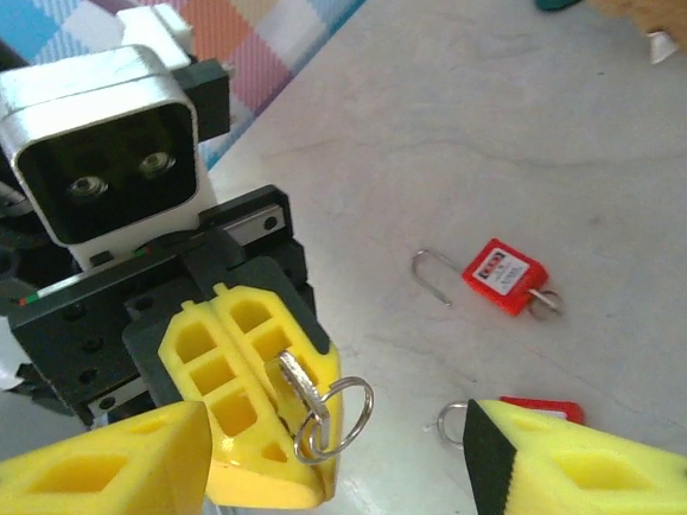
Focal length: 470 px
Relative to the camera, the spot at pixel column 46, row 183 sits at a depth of 0.103 meters.
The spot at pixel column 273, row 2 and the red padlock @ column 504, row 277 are 0.545 meters apart.
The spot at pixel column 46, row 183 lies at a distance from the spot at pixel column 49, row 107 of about 0.017 meters.
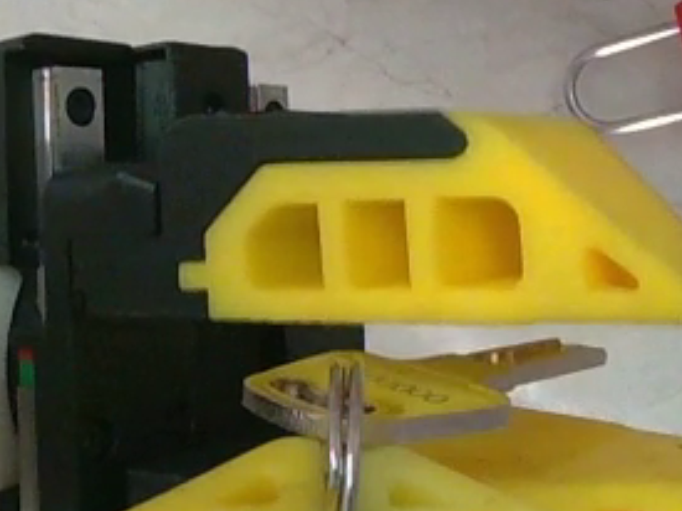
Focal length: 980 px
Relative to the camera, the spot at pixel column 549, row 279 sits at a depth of 0.112 meters.
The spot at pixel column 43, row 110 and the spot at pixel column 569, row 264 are 0.080 meters apart.
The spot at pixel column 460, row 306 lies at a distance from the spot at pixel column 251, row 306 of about 0.026 meters.
